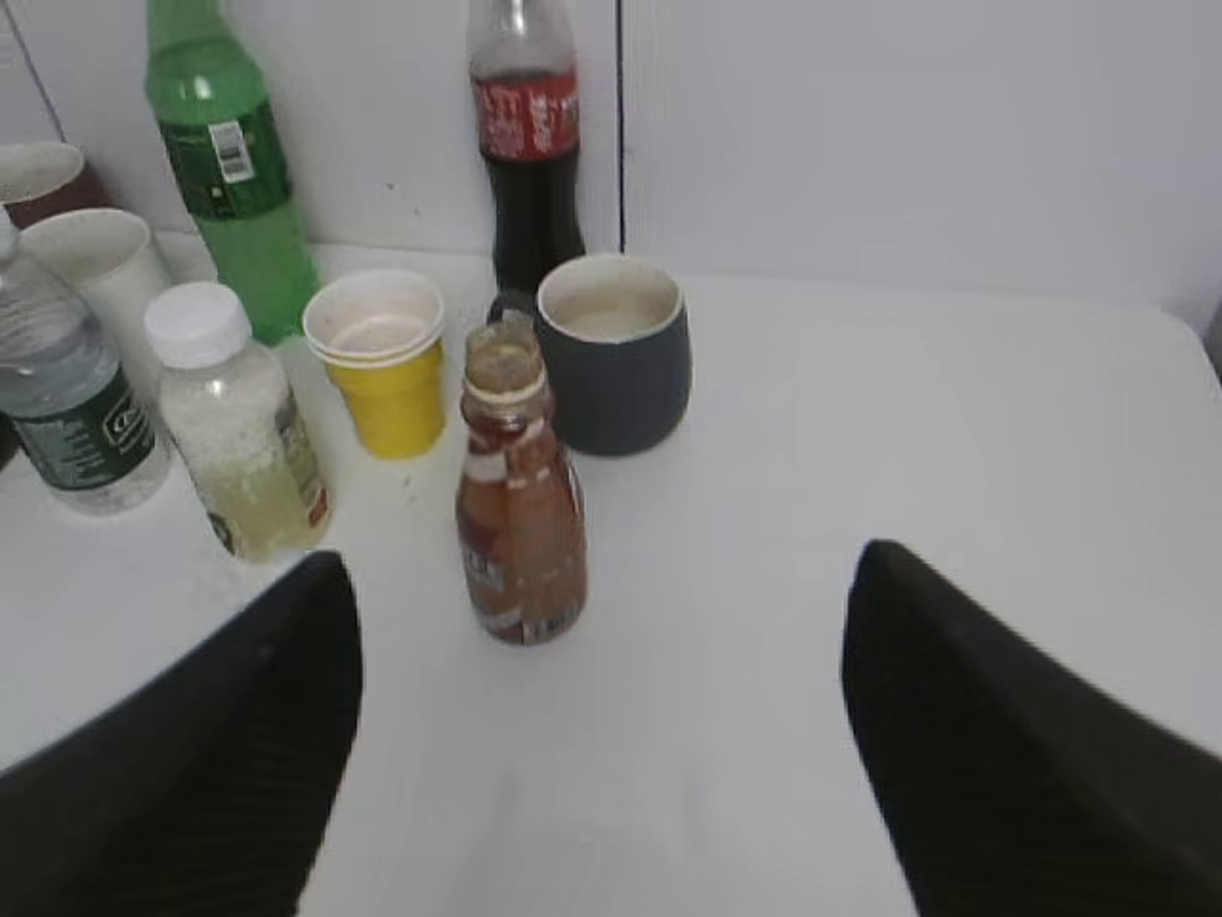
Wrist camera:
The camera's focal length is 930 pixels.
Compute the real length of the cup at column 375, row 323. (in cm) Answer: 10.0
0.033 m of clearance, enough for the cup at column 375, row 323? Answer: No.
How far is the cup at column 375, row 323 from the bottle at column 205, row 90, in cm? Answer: 14.2
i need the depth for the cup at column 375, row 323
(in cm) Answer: 51.8
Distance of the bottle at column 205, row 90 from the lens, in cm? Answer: 48.1
